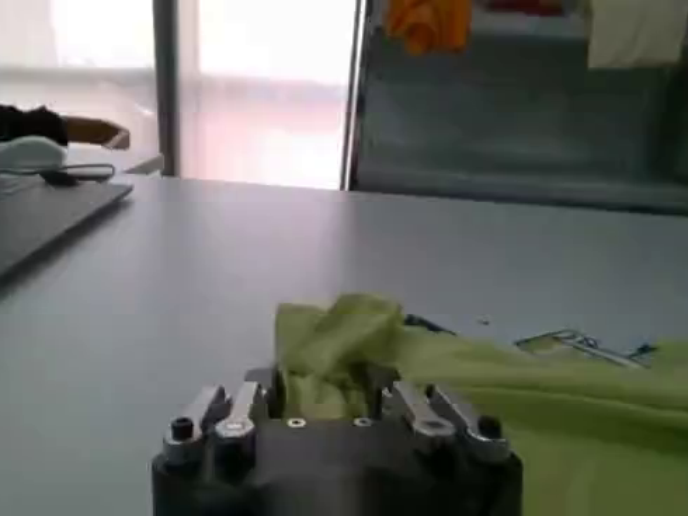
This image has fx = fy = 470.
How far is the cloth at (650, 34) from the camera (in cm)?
96.5
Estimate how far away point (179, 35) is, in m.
1.663
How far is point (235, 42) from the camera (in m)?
1.642
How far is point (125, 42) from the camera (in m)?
1.709
